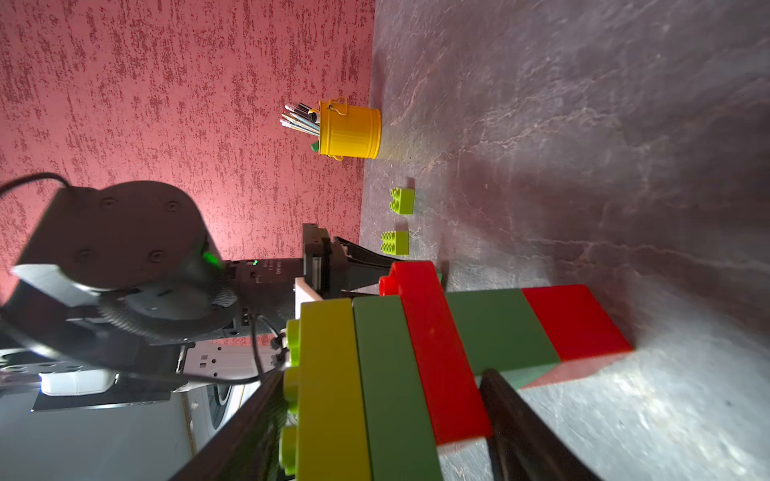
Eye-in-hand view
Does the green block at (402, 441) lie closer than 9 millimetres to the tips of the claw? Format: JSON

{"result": false}

